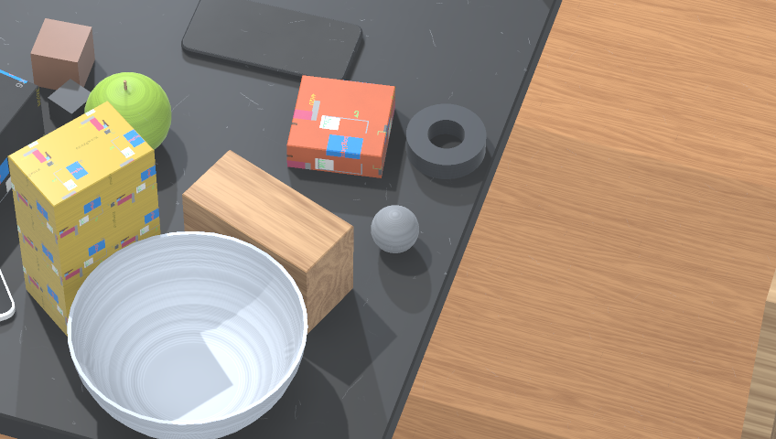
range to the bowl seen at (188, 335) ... 2.44m
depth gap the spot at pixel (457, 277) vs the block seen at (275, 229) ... 1.07m
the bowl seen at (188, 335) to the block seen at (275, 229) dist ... 0.12m
